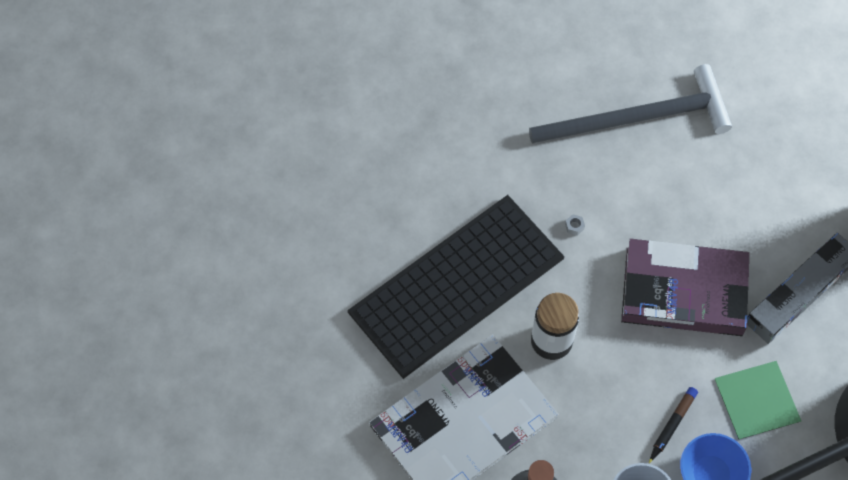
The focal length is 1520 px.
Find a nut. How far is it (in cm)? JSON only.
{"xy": [578, 221], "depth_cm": 225.5}
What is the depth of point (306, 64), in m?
2.377
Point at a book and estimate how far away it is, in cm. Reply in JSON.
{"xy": [464, 416], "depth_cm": 211.4}
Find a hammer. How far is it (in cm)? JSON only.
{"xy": [645, 112], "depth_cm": 231.4}
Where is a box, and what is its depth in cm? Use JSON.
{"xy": [800, 289], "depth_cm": 217.6}
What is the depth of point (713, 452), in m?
2.104
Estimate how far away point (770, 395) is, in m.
2.143
